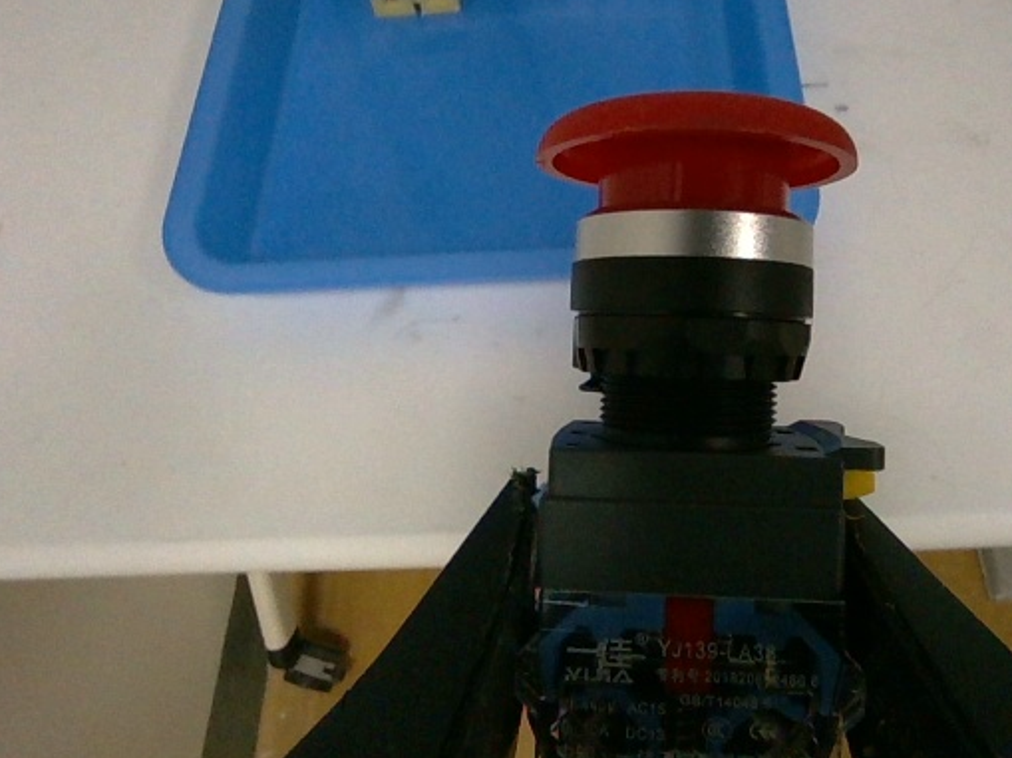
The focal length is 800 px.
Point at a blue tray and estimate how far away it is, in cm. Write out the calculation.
Position in the image: (356, 162)
Opposite edges: (209, 57), (794, 57)
Size in the image = 794 - 209 = 585 px
True size ≈ 26.1 cm
Distance from the camera = focal length * true size / size in the image = 800 * 26.1 / 585 = 35.7 cm
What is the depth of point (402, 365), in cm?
32.6
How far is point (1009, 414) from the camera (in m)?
0.300
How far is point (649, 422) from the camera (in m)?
0.083
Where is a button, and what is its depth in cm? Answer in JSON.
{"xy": [694, 251], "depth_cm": 8.0}
